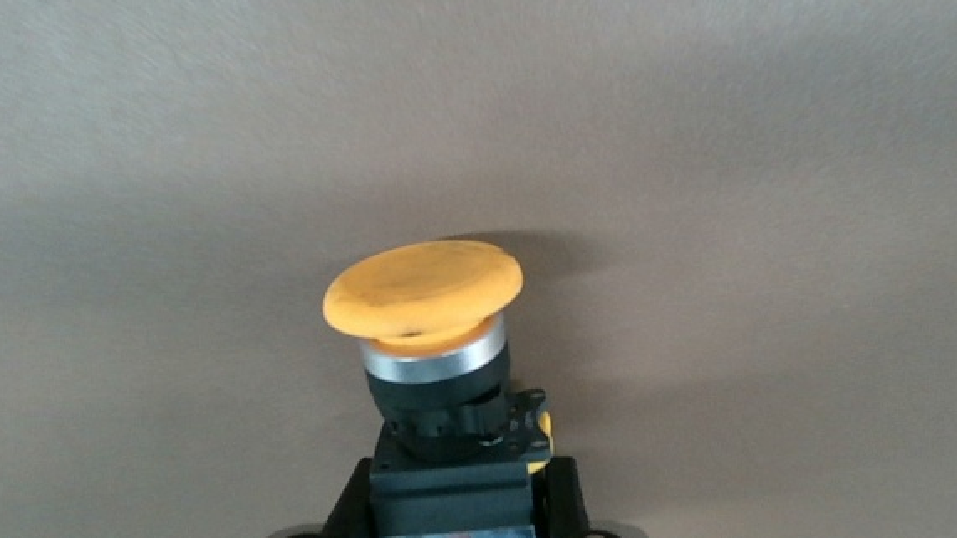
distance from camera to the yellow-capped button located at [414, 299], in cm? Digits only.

11.7

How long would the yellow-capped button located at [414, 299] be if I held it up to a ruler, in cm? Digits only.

3.7

